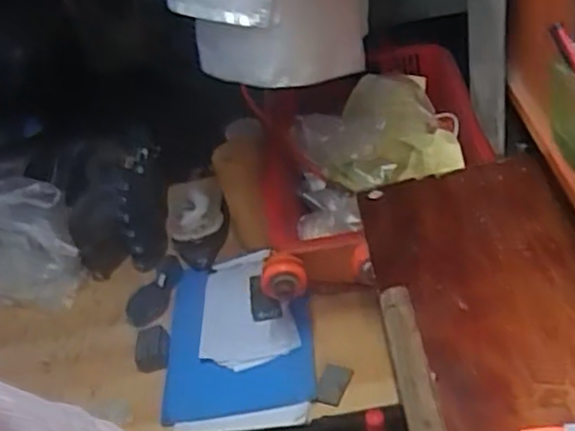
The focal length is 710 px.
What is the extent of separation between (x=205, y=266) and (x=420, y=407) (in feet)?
2.03

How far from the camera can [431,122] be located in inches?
48.83

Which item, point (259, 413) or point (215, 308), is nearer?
point (259, 413)

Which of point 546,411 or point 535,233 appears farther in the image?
point 535,233

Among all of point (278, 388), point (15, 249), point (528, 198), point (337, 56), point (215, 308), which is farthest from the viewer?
point (15, 249)

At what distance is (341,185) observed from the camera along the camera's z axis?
1249mm

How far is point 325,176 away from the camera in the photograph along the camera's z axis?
49.32 inches

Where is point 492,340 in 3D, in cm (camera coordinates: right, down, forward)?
(21.7, 13.2, 74.6)

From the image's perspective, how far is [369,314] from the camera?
43.34 inches

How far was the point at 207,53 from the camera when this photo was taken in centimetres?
80.6

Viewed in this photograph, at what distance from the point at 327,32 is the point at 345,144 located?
0.47 m

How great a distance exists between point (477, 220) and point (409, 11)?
748mm

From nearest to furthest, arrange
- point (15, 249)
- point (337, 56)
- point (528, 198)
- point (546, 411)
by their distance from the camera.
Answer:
point (546, 411) → point (337, 56) → point (528, 198) → point (15, 249)

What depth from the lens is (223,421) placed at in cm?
97.6

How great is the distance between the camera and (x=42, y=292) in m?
1.24

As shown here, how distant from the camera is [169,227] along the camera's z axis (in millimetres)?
1271

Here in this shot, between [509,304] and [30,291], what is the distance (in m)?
0.84

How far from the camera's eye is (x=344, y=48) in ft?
2.60

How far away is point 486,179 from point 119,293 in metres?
0.65

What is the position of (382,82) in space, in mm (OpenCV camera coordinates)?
(175, -244, 1293)

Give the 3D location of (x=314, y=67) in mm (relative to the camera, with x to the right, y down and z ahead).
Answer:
(30, -166, 791)

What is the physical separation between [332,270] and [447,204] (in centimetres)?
17.7

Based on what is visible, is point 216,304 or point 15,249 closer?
point 216,304
